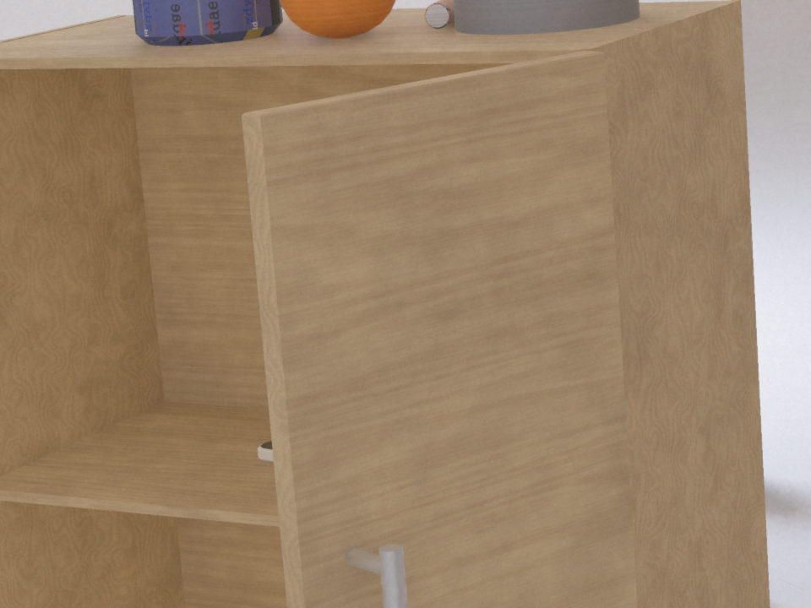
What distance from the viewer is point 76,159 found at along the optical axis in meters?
1.55

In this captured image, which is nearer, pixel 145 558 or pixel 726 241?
pixel 726 241

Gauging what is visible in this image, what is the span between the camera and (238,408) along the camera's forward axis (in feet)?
5.29

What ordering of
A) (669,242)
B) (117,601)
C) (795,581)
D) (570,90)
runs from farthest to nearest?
(795,581) → (117,601) → (669,242) → (570,90)

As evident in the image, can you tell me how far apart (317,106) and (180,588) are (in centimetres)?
65.1

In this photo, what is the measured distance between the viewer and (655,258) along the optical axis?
50.89 inches

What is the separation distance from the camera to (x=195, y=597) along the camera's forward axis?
167.0cm

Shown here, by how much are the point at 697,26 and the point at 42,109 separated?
0.43m

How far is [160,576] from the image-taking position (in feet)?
5.41

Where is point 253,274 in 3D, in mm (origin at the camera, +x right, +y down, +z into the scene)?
(-98, -19, 1587)

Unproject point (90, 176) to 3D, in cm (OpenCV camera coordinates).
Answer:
(-20.0, -8.1, 156.3)

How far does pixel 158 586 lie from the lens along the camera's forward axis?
5.402 feet

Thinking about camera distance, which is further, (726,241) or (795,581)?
(795,581)

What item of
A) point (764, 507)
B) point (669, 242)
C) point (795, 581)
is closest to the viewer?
point (669, 242)

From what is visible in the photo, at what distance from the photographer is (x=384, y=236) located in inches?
44.39

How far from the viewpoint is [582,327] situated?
121.5 centimetres

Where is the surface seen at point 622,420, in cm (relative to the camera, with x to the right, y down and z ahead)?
(10.9, 5.9, 124.1)

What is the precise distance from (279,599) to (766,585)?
350mm

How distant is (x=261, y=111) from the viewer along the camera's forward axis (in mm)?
1087

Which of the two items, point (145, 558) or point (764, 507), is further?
point (145, 558)

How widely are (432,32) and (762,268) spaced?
1874mm

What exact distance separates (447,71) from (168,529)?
0.39 metres

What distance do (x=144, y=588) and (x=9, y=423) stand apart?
0.19m
